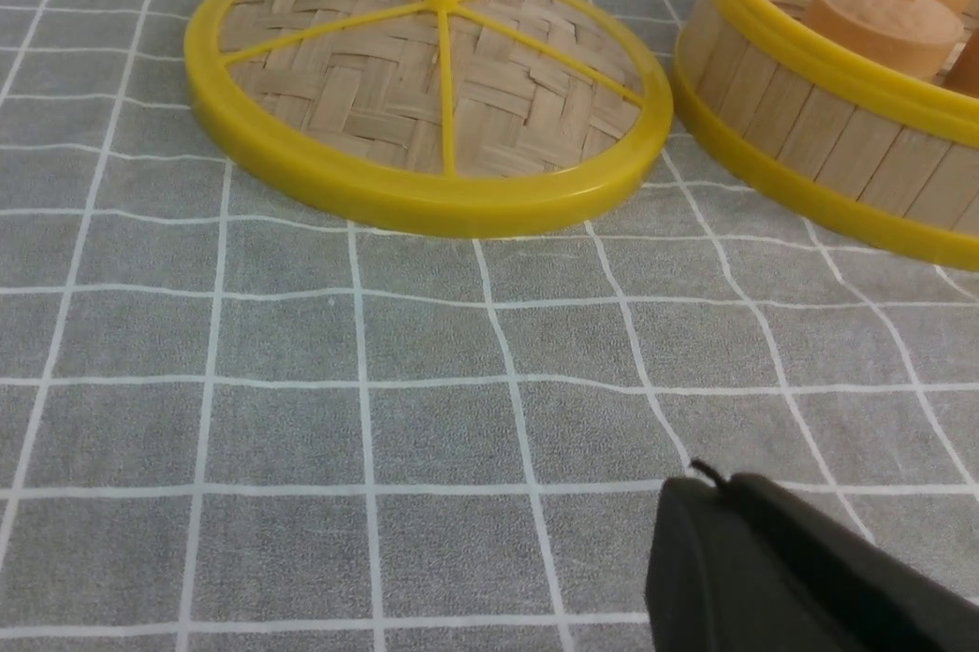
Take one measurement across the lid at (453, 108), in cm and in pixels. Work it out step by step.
Physical size ≈ 21.2 cm
Edges: (193, 108), (672, 108)
Size in pixels = 672 - 193 = 479 px
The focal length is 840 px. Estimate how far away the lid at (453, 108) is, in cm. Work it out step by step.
Distance from the camera = focal length * physical size / size in pixels = 840 * 21.2 / 479 = 37.2 cm
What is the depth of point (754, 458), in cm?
26.6
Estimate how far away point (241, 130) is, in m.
0.331
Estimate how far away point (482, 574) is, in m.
0.227
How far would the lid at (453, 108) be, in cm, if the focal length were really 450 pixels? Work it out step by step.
Distance from the camera = focal length * physical size / size in pixels = 450 * 21.2 / 479 = 19.9 cm
